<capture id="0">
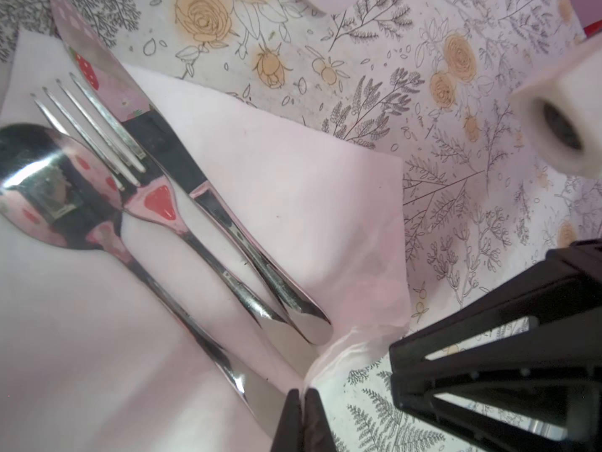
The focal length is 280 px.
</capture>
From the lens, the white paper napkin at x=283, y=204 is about 6.1 inches away.
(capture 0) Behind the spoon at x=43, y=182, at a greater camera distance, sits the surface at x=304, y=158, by 2.1 inches.
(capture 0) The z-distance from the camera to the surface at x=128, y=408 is 4.4 inches.
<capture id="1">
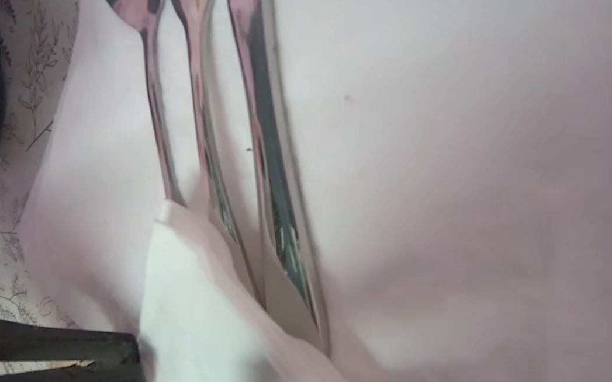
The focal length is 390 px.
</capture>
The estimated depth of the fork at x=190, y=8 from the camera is 4.6 inches.
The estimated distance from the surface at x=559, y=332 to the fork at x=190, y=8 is 4.6 inches.
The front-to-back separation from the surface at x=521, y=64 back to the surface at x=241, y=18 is 1.1 inches.
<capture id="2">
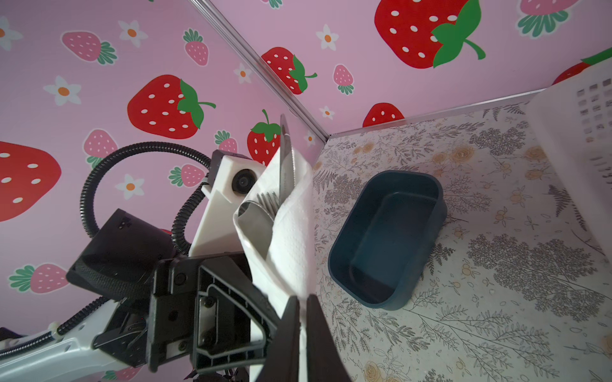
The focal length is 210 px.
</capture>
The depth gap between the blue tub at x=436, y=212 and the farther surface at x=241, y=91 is 15.2 inches.
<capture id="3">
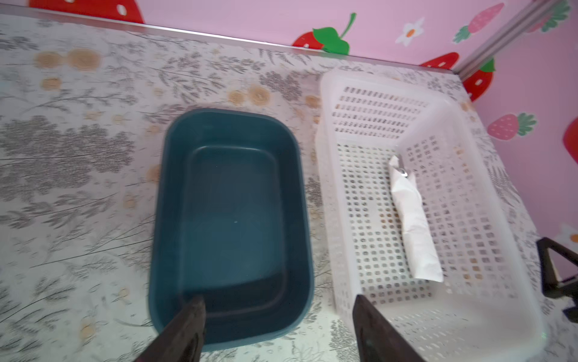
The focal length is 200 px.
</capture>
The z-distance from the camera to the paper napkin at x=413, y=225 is 13.6 inches.
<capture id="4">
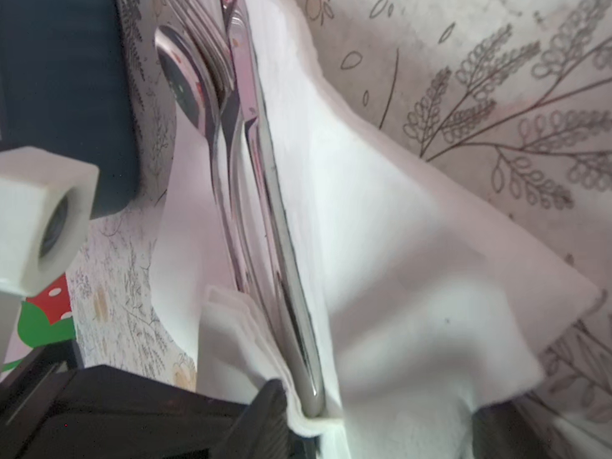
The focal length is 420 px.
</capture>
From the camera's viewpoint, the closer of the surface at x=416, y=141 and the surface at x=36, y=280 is the surface at x=416, y=141.
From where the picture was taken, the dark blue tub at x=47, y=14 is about 9.8 inches away.
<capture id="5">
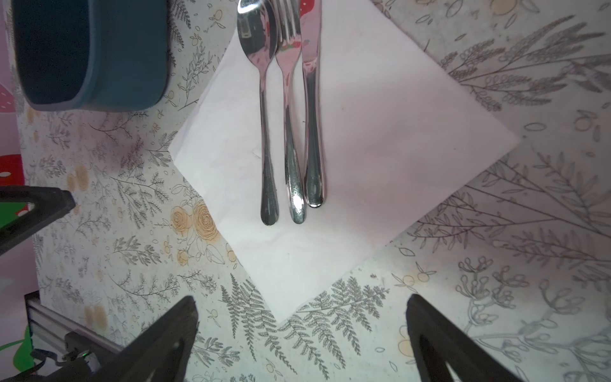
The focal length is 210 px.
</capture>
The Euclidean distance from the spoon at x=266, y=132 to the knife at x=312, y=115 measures 1.6 inches.
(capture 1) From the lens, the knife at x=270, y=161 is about 4.1 inches away.
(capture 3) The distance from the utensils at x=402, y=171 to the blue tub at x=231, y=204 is 12.3 inches.
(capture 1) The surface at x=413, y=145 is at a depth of 3.4 inches.
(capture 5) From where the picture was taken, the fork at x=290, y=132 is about 6.4 inches away.
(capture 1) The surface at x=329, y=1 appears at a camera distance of 3.7 inches.
